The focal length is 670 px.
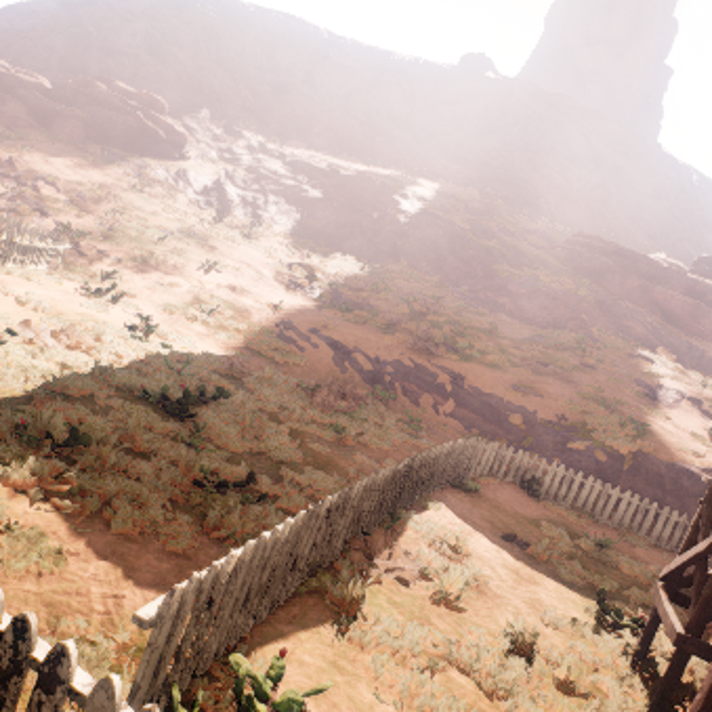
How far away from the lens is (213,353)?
17876 mm

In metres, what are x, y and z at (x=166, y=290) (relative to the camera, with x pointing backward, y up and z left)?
(-24.27, 2.24, 6.57)

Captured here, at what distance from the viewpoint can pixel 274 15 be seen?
6782 centimetres

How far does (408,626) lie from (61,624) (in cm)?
299

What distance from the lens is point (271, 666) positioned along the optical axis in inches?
187

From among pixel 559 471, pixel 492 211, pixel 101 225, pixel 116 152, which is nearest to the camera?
pixel 559 471

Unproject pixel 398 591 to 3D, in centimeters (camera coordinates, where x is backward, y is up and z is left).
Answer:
(-744, -266, -49)

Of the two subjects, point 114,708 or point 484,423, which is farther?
point 484,423

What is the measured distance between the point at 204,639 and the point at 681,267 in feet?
175

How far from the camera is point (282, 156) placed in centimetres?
5173

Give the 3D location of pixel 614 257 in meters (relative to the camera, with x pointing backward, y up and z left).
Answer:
(-44.46, 6.57, -17.40)

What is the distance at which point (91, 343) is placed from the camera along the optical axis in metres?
12.8

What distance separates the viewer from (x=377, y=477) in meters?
7.94

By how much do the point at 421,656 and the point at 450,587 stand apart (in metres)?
1.54

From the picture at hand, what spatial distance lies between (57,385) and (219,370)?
638cm

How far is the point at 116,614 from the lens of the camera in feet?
16.9

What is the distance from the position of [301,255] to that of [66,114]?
16853 millimetres

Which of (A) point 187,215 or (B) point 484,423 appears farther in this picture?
(A) point 187,215

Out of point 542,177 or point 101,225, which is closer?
point 101,225

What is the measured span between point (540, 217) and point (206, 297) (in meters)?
40.5

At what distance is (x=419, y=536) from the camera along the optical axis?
958 centimetres

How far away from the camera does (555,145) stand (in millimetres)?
66635

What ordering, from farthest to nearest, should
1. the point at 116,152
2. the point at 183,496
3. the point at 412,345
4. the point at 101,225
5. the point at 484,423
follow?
the point at 116,152 → the point at 101,225 → the point at 412,345 → the point at 484,423 → the point at 183,496
